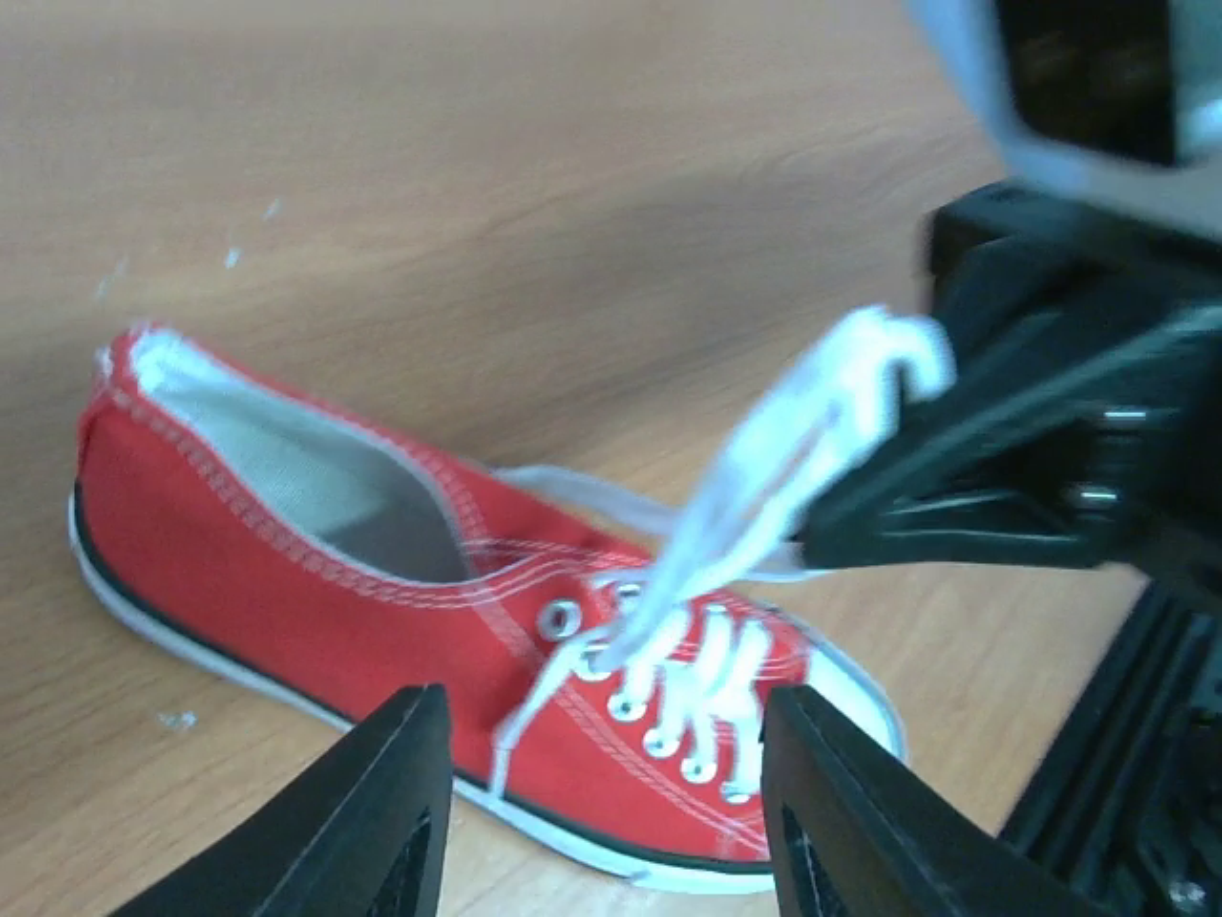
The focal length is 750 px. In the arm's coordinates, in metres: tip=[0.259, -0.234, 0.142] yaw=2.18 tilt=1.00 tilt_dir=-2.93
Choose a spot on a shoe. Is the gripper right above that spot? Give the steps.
Shoe: at (308, 553)
Spot straight below the gripper: (353, 776)
Gap right in the picture: about -0.029 m
Gap up in the picture: about 0.040 m
Picture right, in the arm's axes = (cos(yaw), sin(yaw)) = (cos(2.18), sin(2.18)) = (-0.572, 0.820)
Picture up, in the arm's axes = (-sin(yaw), cos(yaw)) = (-0.820, -0.572)
Move = gap right * picture right + gap up * picture up = -0.029 * (-0.572, 0.820) + 0.040 * (-0.820, -0.572) = (-0.016, -0.047) m
Target = tip + move = (0.259, -0.234) + (-0.016, -0.047) = (0.243, -0.281) m
Length of the move = sqrt((-0.016)^2 + (-0.047)^2) = 0.050 m
Lined up (within 0.02 m)? 0.050 >= 0.02, so no
